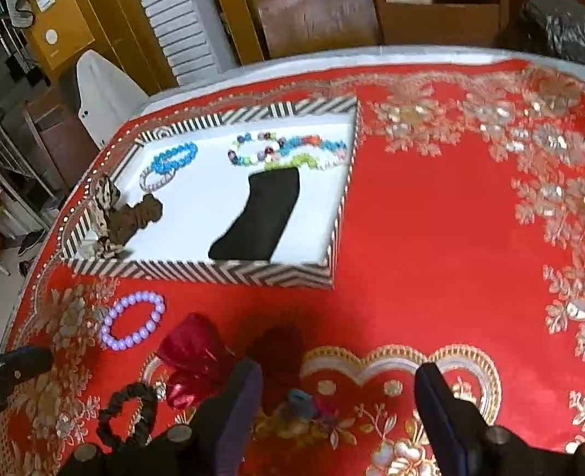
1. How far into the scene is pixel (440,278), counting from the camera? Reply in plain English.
The range from the camera to pixel (440,278) is 23.4 centimetres.
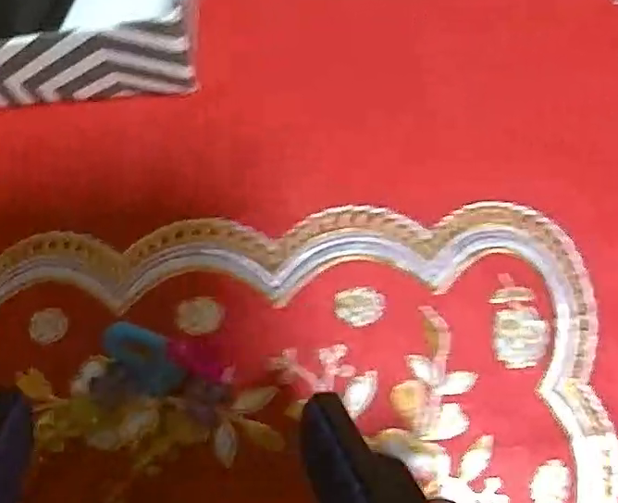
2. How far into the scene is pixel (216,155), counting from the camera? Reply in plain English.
The range from the camera to pixel (216,155) is 17.3 centimetres.
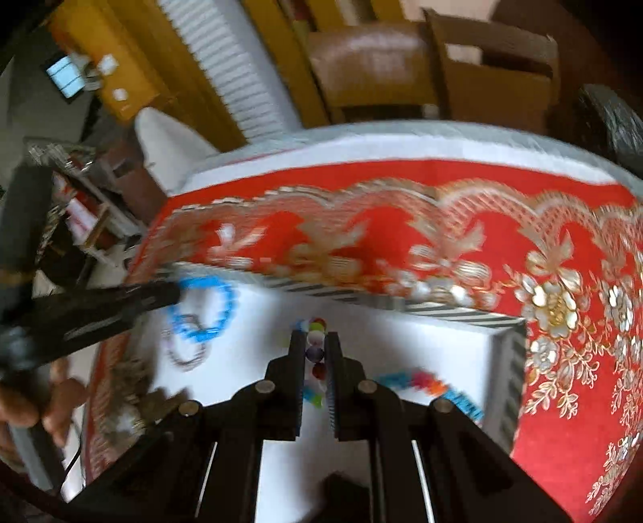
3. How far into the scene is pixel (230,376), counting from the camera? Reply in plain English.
The range from the camera to pixel (230,376) is 18.4 centimetres.
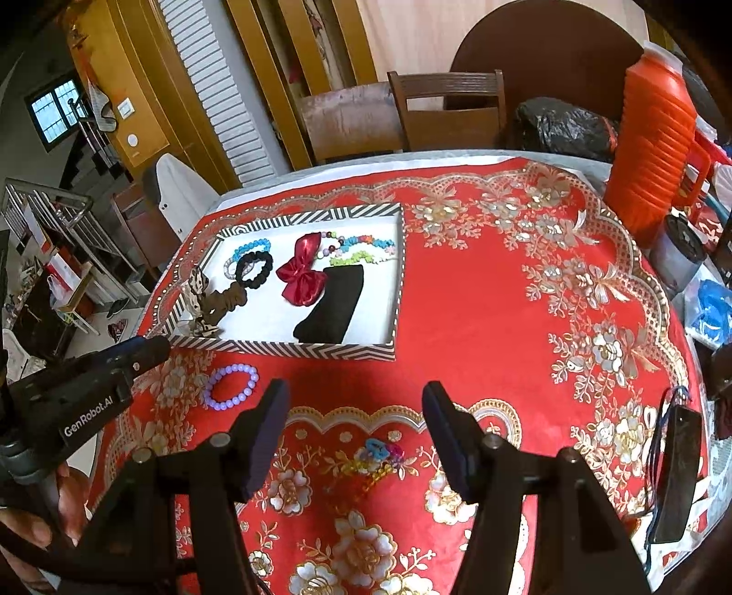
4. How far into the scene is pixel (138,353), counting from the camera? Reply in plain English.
The range from the camera to pixel (138,353) is 13.6 centimetres.
